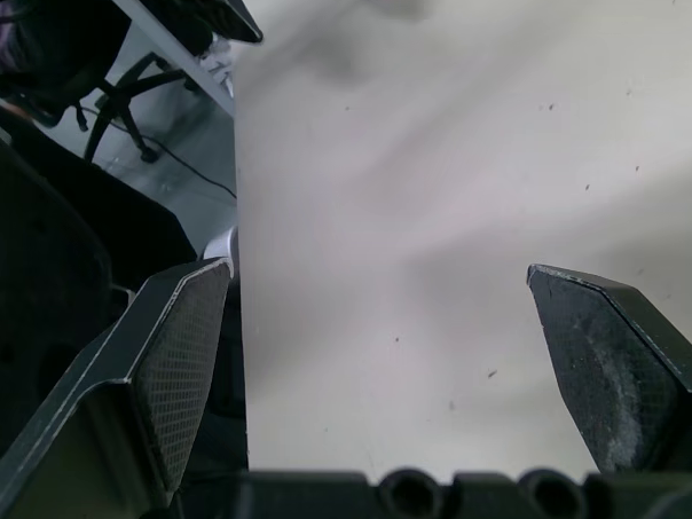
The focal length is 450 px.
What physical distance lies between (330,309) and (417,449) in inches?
2.52

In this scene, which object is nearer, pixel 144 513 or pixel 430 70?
pixel 144 513

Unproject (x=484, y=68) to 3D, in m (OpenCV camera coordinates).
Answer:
(0.058, -0.080, 0.186)

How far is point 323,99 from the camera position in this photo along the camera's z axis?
236mm

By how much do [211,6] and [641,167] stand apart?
0.586 ft

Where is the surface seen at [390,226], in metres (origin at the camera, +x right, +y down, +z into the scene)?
(0.018, -0.013, 0.180)

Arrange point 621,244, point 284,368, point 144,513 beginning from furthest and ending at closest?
point 284,368, point 621,244, point 144,513

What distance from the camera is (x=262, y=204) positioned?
23.2cm

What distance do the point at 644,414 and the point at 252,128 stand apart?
0.799 ft

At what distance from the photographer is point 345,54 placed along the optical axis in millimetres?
241

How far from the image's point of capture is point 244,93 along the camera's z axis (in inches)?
11.13

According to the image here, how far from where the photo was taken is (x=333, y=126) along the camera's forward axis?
223mm

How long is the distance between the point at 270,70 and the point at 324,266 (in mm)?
151

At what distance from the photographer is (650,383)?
0.207 ft

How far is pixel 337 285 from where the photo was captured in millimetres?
184

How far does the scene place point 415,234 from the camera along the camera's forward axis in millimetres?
172

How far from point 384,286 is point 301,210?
0.065m

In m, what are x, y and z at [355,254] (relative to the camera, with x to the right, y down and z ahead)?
(0.004, -0.002, 0.185)

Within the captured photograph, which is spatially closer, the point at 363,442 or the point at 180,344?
the point at 180,344

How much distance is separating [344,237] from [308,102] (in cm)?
9.3

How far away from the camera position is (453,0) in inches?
8.34

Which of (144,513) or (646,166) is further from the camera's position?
(646,166)

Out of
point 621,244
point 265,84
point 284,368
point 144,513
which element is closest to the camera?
point 144,513
